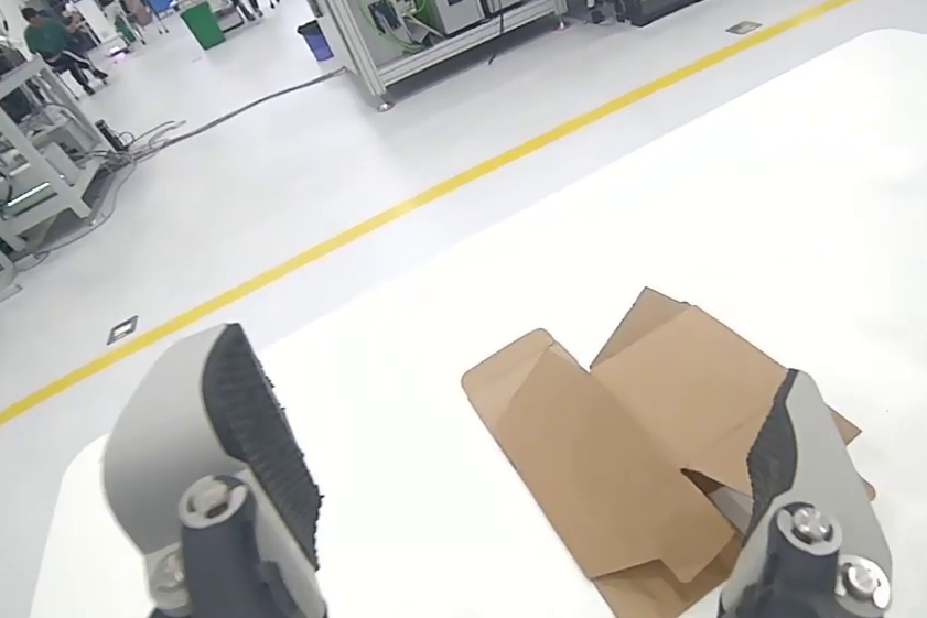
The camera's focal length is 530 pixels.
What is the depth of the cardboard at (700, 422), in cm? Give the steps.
Real span ≈ 15.0 cm
Opposite edges: (551, 522), (784, 367)
Span in pixels = √((784 - 551)² + (522 - 367)²) = 280 px
Distance from the camera = focal length · real span / span in pixels = 530 · 15.0 / 280 = 28.4 cm
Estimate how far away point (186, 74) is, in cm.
479.3
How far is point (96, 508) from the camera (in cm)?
41.7
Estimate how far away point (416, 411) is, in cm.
39.3
